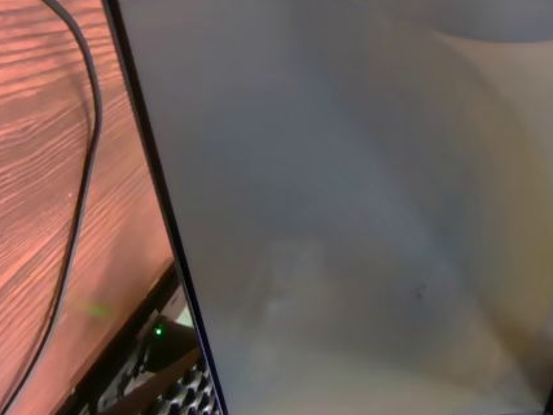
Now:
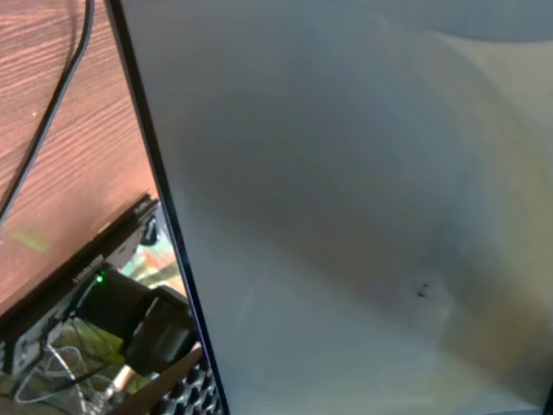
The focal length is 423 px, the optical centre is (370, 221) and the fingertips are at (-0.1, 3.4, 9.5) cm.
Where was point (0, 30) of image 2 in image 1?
[26, 130]
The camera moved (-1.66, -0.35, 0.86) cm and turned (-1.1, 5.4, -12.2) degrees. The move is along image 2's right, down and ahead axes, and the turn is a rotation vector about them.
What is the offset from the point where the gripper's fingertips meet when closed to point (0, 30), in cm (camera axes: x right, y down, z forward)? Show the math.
Match in image 1: (26, 130)
Lens distortion: small, but the parallax is too slight for a reliable depth
Depth ≈ 22.0 cm
Right of the camera ≈ -19.5 cm
Down from the camera ≈ -10.0 cm
From the fingertips = (right, down, depth) - fingertips = (-19.5, -10.0, 22.0) - (-0.1, 3.4, 9.5) = (-19.4, -13.4, 12.5) cm
Would the fingertips close on that exact spot? no
